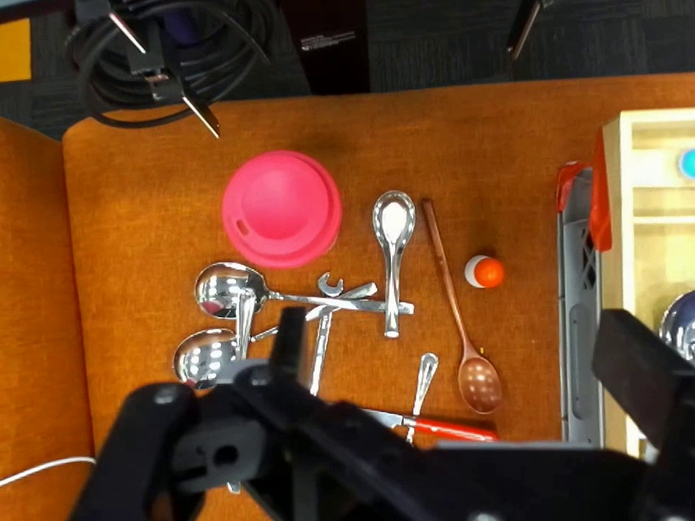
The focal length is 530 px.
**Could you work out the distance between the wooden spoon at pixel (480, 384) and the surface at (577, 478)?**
0.482 metres

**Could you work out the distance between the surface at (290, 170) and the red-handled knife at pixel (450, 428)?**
0.324 metres

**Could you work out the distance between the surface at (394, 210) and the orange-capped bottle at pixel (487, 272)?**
0.116 metres

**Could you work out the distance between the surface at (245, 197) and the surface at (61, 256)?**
0.339 metres

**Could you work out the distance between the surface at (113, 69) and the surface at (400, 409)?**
0.419 metres

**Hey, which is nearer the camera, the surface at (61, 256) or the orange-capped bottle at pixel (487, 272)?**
the orange-capped bottle at pixel (487, 272)

